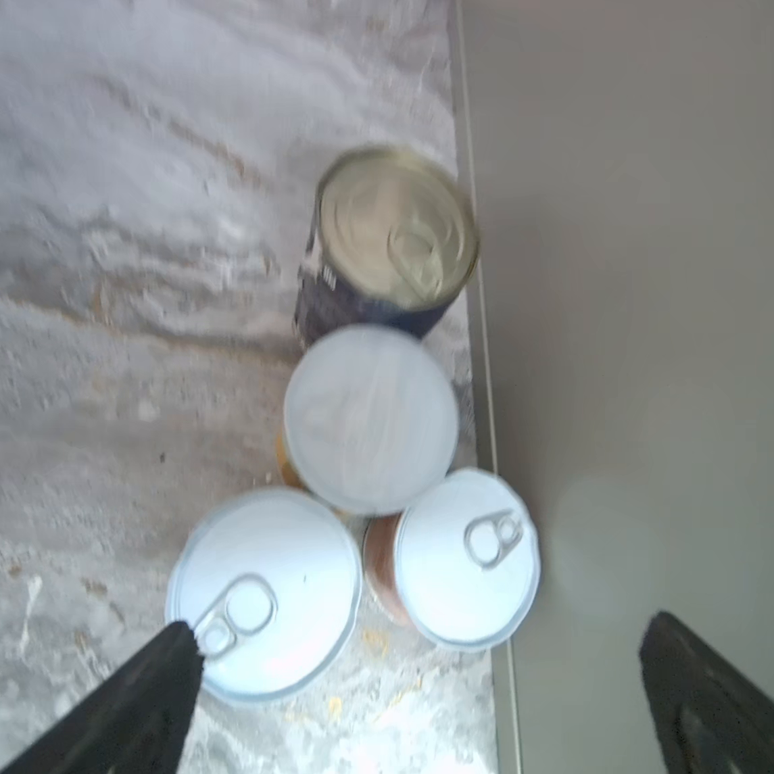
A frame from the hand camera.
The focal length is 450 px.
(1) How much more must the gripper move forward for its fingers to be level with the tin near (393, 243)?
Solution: Around 5.4in
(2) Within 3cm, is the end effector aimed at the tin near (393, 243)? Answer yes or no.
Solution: No
